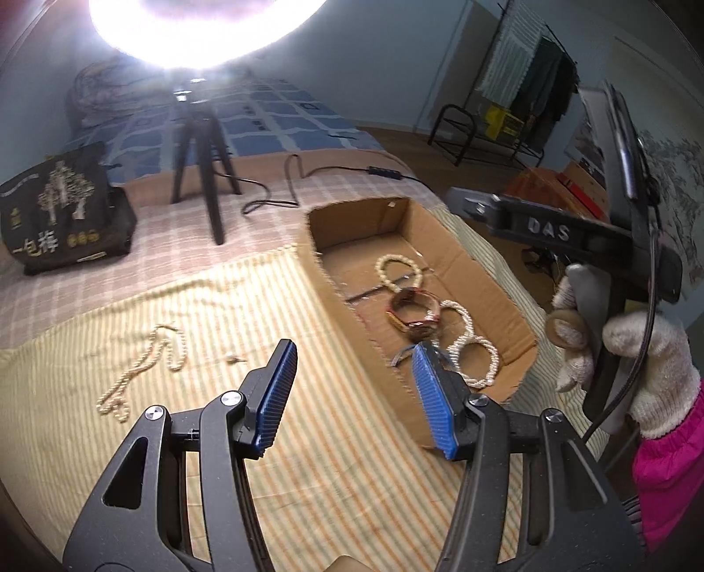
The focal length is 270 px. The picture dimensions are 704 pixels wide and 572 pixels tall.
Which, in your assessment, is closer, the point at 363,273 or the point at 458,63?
the point at 363,273

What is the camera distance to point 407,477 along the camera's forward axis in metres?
0.18

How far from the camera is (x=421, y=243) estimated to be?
1.175 ft

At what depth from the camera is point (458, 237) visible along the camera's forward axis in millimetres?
423

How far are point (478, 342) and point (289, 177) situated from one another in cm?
38.2

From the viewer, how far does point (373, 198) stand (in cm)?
32.3

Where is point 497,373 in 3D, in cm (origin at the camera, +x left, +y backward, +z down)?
(-17.0, -27.1, 11.3)

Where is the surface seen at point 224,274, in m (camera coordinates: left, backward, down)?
(0.138, -0.270, -0.003)

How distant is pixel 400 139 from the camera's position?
1.73 m

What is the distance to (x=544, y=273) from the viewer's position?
1.08m

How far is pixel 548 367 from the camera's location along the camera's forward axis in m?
0.30

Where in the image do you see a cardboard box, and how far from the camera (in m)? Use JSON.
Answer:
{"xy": [488, 280], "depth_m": 0.290}

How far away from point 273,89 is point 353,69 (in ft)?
2.39

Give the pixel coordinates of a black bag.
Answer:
(61, 215)

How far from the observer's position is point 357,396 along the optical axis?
0.23 m

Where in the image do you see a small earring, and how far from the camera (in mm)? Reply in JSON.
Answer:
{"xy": [233, 358], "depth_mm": 221}

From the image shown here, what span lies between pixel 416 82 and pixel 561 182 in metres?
1.25

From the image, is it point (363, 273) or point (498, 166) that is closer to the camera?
point (363, 273)

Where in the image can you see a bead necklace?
(145, 365)

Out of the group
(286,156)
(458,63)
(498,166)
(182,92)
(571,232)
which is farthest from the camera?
(498,166)

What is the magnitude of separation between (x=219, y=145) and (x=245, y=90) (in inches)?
33.77
